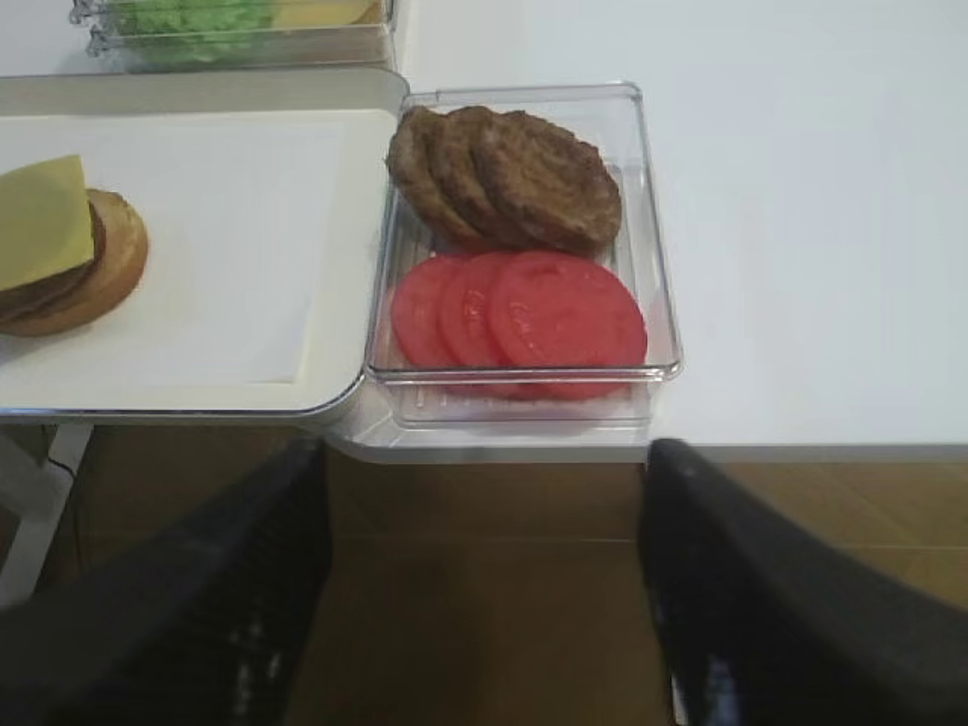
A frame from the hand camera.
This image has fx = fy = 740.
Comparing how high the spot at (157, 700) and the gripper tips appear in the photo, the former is lower.
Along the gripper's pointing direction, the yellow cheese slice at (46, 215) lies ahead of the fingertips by 27 cm.
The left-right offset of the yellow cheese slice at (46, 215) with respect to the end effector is 22 cm to the left.
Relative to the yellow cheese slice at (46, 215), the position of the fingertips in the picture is lower.
